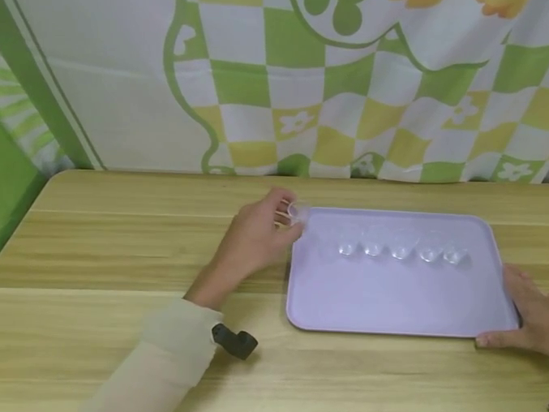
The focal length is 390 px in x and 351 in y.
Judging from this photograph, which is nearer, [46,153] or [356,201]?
[356,201]

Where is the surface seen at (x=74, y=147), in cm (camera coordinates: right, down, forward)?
(-32.7, -10.7, 70.2)

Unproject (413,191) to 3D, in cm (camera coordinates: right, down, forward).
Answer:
(23.7, -2.7, 64.4)

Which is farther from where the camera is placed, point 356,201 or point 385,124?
point 356,201

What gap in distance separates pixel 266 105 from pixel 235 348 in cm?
34.0

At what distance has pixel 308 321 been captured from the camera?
19.66 inches

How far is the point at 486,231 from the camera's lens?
21.96 inches

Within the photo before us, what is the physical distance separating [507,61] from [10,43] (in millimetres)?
640

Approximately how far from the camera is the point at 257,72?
499 mm

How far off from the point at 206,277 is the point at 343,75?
0.330 meters

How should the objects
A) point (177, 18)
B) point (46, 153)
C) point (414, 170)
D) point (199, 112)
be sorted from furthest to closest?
point (46, 153) > point (414, 170) > point (199, 112) > point (177, 18)

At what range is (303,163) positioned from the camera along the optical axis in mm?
689

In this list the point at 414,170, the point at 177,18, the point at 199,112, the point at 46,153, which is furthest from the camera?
the point at 46,153

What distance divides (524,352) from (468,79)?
38.8 cm

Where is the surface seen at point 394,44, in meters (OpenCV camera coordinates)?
(0.146, -0.219, 0.464)

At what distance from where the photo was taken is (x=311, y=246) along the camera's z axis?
1.878ft

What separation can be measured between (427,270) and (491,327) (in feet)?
0.376

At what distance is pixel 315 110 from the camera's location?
0.552 meters

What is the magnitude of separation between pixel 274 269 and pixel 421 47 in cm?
37.8

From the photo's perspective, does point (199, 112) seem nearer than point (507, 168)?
Yes

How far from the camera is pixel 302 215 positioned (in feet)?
1.813

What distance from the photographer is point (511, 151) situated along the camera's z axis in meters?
0.588

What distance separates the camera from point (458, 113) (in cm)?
53.6
